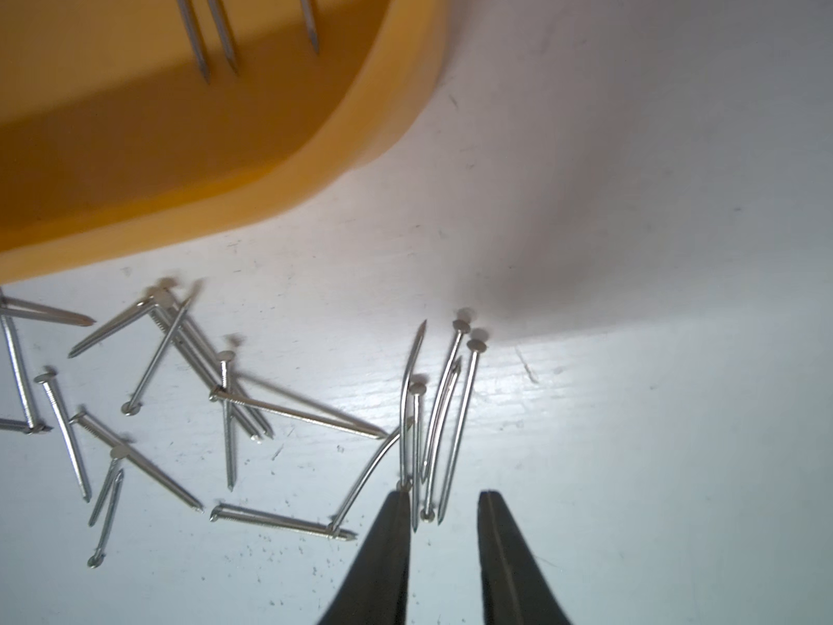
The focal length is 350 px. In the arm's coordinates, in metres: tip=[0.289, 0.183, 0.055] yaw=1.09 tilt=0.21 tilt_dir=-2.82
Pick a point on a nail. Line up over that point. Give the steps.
Nail: pixel (47, 378)
Spot straight below the gripper: (462, 404)
Error right in the picture ≈ -0.193 m
Error up in the picture ≈ -0.004 m
Picture right, in the arm's axes = (cos(yaw), sin(yaw)) = (cos(1.09), sin(1.09)) = (0.462, 0.887)
Picture up, in the arm's axes = (-sin(yaw), cos(yaw)) = (-0.887, 0.462)
Move = error right × picture right + error up × picture up = -0.193 × (0.462, 0.887) + (-0.004) × (-0.887, 0.462) = (-0.086, -0.173) m
Target = tip + move = (0.289, 0.183) + (-0.086, -0.173) = (0.203, 0.010) m
Length of the move = √((-0.086)² + (-0.173)²) = 0.193 m
Lined up before the move (within 0.02 m)? 0.193 ≥ 0.02, so no
